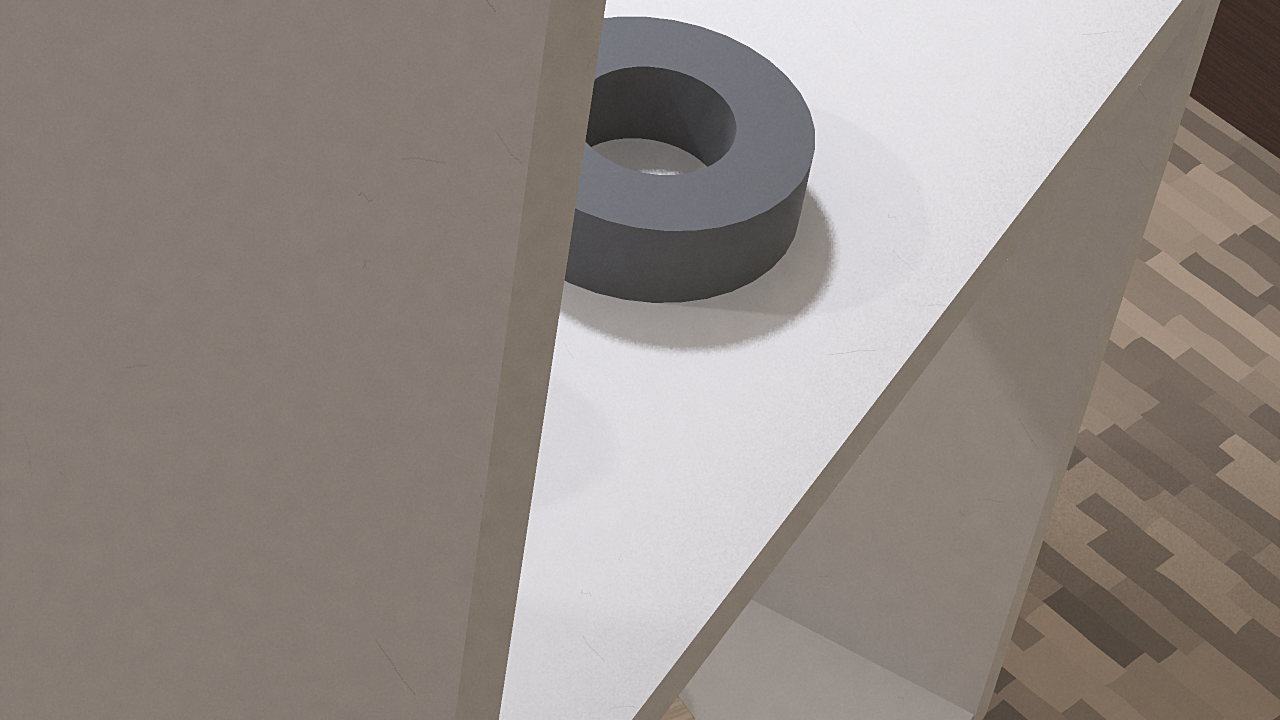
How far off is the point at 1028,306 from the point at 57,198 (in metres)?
0.427

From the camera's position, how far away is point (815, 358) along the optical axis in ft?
1.933

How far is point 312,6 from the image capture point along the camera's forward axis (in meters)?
0.357

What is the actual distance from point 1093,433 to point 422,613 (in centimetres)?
61.4

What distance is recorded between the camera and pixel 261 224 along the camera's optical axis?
1.263 ft

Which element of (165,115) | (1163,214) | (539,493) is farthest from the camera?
(1163,214)

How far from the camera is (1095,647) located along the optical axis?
94.0cm

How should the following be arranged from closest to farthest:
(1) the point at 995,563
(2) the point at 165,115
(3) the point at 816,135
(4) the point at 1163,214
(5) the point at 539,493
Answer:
(2) the point at 165,115, (5) the point at 539,493, (3) the point at 816,135, (1) the point at 995,563, (4) the point at 1163,214

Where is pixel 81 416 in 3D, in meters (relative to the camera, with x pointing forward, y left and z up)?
(0.430, 0.078, -0.008)

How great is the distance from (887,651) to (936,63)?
0.934 ft

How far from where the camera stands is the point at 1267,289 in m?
1.064

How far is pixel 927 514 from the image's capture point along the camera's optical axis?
2.812ft

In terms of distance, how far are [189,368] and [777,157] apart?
0.212 meters

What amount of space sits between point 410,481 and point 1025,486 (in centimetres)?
45.2

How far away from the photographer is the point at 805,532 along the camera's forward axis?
0.887m

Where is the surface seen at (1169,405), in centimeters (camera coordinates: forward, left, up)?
(101.8, -17.4, -1.5)

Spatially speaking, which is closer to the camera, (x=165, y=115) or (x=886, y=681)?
(x=165, y=115)

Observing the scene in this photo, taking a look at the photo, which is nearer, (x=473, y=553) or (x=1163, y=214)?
(x=473, y=553)

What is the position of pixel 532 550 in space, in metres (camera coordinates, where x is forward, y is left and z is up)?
(0.546, 0.019, -0.034)

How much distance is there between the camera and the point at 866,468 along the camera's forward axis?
859mm

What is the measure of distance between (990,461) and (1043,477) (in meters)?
0.015

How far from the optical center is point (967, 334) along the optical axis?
2.655 feet
